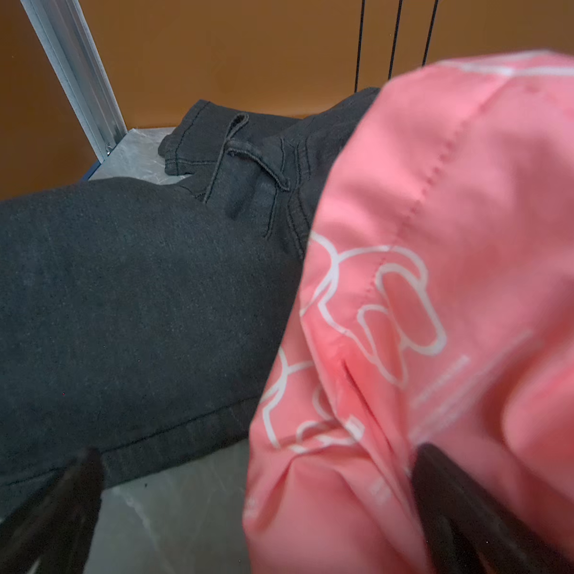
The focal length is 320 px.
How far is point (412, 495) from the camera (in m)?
0.096
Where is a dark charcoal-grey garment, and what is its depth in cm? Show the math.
Location: (104, 297)
Edge pixels: (137, 180), (229, 443)
Span in the image = √((229 - 137)² + (443 - 180)²) = 279 px
Real span ≈ 13.6 cm
Distance from the camera = focal length · real span / span in the image = 320 · 13.6 / 279 = 15.6 cm
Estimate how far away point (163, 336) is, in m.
0.153
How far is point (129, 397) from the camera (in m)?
0.149
